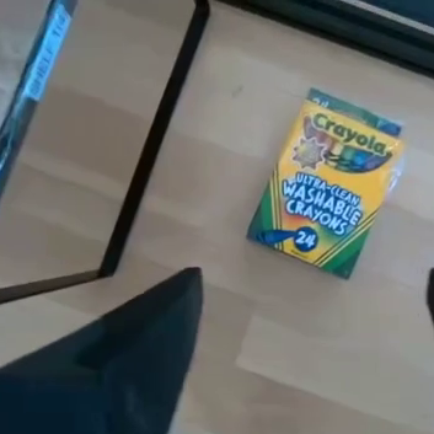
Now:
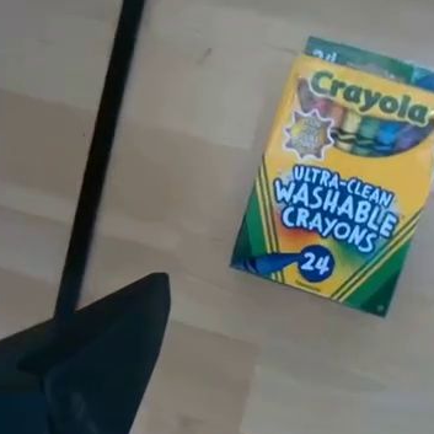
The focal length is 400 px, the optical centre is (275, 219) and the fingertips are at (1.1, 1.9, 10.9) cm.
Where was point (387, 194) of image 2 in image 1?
[356, 198]
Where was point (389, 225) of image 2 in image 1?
[355, 218]
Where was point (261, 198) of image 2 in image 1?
[272, 192]
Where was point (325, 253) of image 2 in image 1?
[312, 233]
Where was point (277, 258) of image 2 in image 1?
[279, 233]
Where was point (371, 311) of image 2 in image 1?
[340, 275]
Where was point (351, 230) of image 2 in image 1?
[331, 219]
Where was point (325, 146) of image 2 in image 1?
[318, 162]
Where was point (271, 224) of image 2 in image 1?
[278, 210]
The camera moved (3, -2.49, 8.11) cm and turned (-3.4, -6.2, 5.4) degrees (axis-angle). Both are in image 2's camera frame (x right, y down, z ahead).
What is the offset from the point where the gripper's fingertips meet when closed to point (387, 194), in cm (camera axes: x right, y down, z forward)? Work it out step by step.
In image 1: (356, 198)
Lens distortion: small
Without the rotation = (356, 198) rotated by (3.4, 6.2, -5.4) degrees = (399, 163)
Parallax in y = 163 - 194 = -31 px
Pixels from centre = 163 - 219 = -56 px
Depth = (focal length × move down - pixels from centre × move ahead) / parallax = (400 × (-2.49) - (-56) × 8.11) / (-31) = (-996 - (-454.16)) / (-31) = -541.84 / (-31) = 17.5 cm
Right of the camera = (x - centre x) × depth / focal length = (387 - 275) × 17.5 / 400 = 4.9 cm
Down from the camera = (y - centre y) × depth / focal length = (194 - 219) × 17.5 / 400 = -1.1 cm
Offset = (right, down, depth) - fingertips = (4.9, -1.1, 17.5) - (1.1, 1.9, 10.9) = (3.8, -3.0, 6.6) cm
Would the fingertips close on that exact spot? no
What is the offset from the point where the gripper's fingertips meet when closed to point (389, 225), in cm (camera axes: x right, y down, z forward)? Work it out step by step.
In image 1: (355, 218)
Lens distortion: small
Without the rotation = (355, 218) rotated by (3.4, 6.2, -5.4) degrees = (400, 184)
Parallax in y = 184 - 225 = -41 px
Pixels from centre = 184 - 219 = -35 px
Depth = (focal length × move down - pixels from centre × move ahead) / parallax = (400 × (-2.49) - (-35) × 8.11) / (-41) = (-996 - (-283.85)) / (-41) = -712.15 / (-41) = 17.4 cm
Right of the camera = (x - centre x) × depth / focal length = (389 - 275) × 17.4 / 400 = 5.0 cm
Down from the camera = (y - centre y) × depth / focal length = (225 - 219) × 17.4 / 400 = 0.3 cm
Offset = (right, down, depth) - fingertips = (5.0, 0.3, 17.4) - (1.1, 1.9, 10.9) = (3.9, -1.6, 6.5) cm
Would the fingertips close on that exact spot? no
